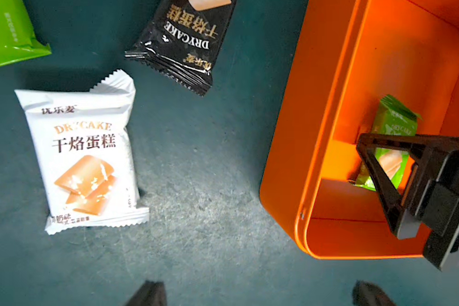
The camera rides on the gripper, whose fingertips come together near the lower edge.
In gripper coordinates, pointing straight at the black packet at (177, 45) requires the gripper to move up.
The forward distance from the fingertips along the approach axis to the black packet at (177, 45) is 11.0cm.
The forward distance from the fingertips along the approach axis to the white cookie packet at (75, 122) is 8.1cm.
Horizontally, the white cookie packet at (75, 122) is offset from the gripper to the left.
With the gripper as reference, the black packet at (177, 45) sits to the left.
